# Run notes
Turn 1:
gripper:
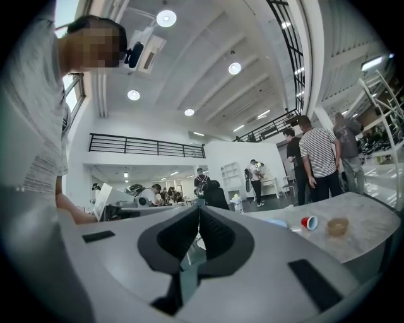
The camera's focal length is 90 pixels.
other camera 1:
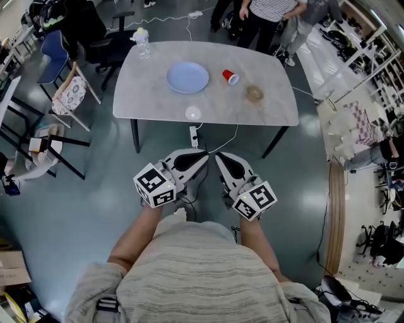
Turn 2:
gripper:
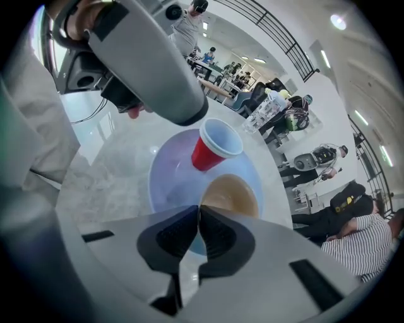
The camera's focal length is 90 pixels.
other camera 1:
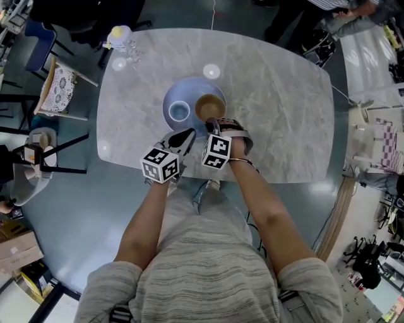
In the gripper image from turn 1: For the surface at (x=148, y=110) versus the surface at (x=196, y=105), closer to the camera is the surface at (x=148, y=110).
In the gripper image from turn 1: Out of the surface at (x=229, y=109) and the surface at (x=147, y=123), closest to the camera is the surface at (x=147, y=123).
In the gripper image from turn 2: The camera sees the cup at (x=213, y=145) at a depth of 0.4ft.
